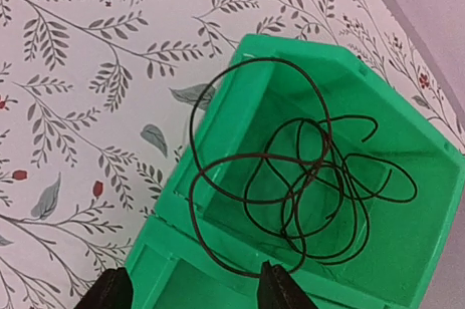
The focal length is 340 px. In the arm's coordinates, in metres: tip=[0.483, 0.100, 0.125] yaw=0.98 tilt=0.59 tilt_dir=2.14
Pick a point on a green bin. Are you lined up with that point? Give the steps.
Green bin: at (384, 282)
Where the gripper would land: (150, 221)
Offset right in the picture ≈ 0.155 m
Offset up in the picture ≈ -0.062 m
Picture right, in the arm's axes = (cos(yaw), sin(yaw)) = (cos(0.98), sin(0.98)) = (0.557, 0.830)
Picture up, in the arm's axes = (-sin(yaw), cos(yaw)) = (-0.830, 0.557)
Move = offset right × picture right + offset up × picture up = 0.155 × (0.557, 0.830) + (-0.062) × (-0.830, 0.557) = (0.138, 0.094) m
Goal = tip + move = (0.483, 0.100) + (0.138, 0.094) = (0.621, 0.194) m
Length of the move = √(0.138² + 0.094²) = 0.167 m
Lined up (within 0.02 m)? 0.167 ≥ 0.02, so no
